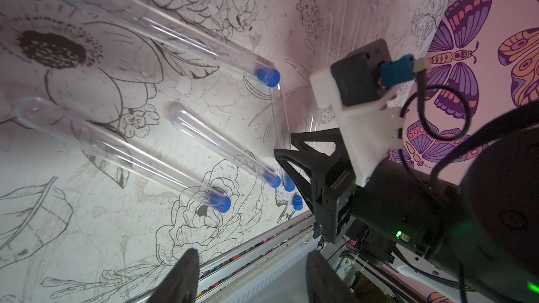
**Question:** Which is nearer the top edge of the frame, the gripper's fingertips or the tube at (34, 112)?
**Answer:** The tube at (34, 112) is closer to the top edge than the gripper's fingertips.

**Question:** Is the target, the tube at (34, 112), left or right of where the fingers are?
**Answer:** Left, no doubt.

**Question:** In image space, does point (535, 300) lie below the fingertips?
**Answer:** Yes.

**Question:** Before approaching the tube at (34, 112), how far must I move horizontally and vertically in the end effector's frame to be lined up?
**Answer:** The gripper should go 107 mm left and 57 mm up.

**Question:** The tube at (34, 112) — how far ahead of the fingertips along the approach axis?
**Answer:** I'd say 33 mm.

